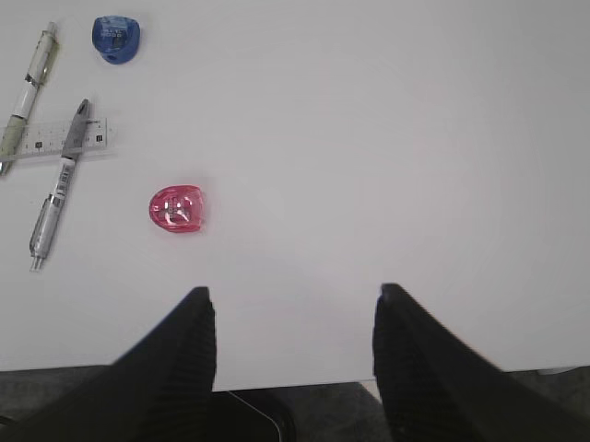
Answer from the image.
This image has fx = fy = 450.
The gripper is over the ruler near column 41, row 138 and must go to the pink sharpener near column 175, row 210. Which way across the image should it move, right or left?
right
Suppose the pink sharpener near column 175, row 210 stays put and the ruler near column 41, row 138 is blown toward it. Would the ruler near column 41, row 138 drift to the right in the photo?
yes
